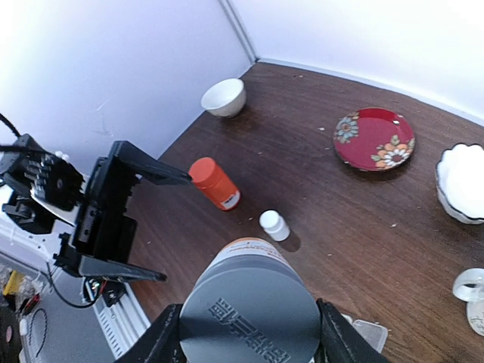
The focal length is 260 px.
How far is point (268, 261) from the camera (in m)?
0.09
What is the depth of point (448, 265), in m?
0.28
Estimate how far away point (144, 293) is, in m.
0.47
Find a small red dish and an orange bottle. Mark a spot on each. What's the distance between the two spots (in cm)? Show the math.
Small red dish: pixel (373, 139), depth ~ 44.1 cm
Orange bottle: pixel (210, 179), depth ~ 42.4 cm
Difference across the image ~ 31.0 cm
Depth difference = 44.1 - 42.4 = 1.7 cm
Straight-line distance = sqrt(difference across the image**2 + depth difference**2) = sqrt(31.0**2 + 1.7**2) = 31.0 cm
